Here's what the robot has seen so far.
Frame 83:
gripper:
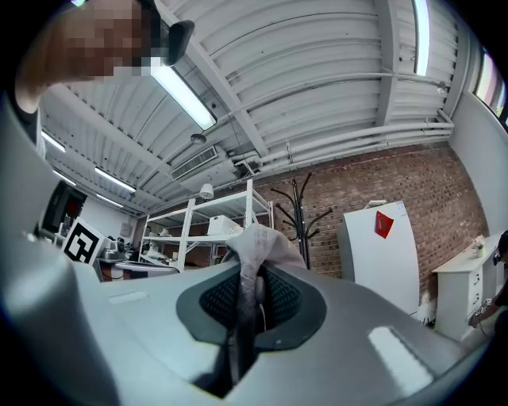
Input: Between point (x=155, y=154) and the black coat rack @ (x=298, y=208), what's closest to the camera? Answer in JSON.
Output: {"result": "black coat rack @ (x=298, y=208)"}
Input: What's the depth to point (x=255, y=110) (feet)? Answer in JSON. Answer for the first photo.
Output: {"result_ft": 4.4}
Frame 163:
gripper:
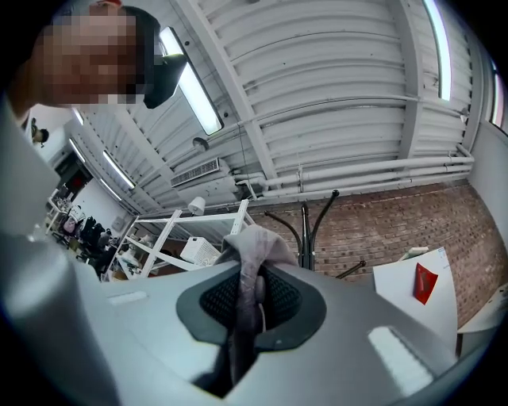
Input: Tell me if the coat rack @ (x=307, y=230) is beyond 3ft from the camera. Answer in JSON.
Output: {"result": false}
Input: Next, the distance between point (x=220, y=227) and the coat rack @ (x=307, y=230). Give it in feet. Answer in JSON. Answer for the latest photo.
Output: {"result_ft": 2.8}
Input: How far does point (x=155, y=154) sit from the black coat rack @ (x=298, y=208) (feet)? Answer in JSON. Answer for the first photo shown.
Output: {"result_ft": 8.9}
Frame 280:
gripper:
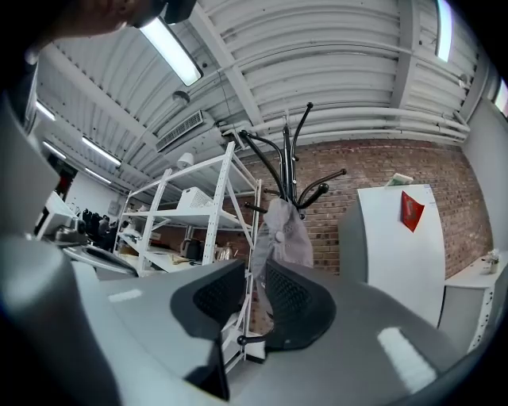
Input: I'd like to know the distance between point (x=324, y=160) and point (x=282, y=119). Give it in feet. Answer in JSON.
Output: {"result_ft": 2.2}
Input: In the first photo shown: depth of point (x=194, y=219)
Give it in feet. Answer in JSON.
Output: {"result_ft": 6.7}
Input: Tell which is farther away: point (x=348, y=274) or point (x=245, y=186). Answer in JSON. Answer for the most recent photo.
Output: {"result": "point (x=245, y=186)"}
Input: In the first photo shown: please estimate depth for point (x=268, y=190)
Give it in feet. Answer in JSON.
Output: {"result_ft": 6.2}
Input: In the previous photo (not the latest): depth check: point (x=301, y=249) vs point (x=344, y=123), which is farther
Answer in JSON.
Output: {"result": "point (x=344, y=123)"}
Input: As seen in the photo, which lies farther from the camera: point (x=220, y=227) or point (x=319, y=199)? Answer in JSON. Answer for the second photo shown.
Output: {"result": "point (x=319, y=199)"}
